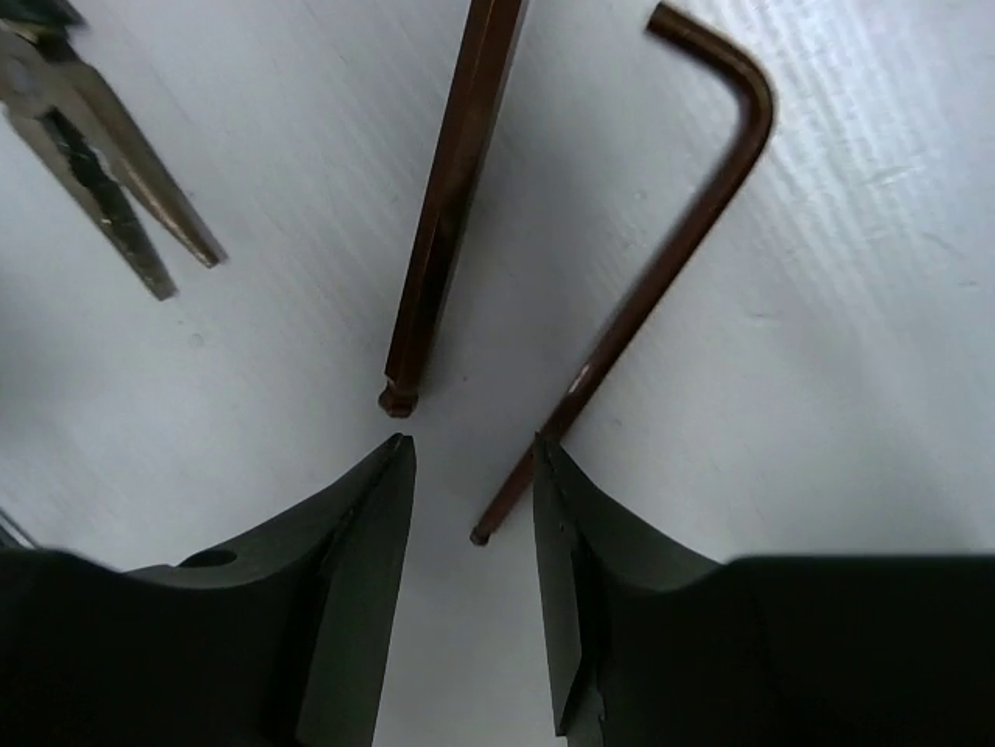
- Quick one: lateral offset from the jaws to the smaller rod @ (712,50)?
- 1.9 inches to the right
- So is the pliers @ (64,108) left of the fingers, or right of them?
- Left
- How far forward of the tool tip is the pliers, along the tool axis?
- ~2.4 inches
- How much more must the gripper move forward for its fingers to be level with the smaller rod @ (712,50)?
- ~1.8 inches
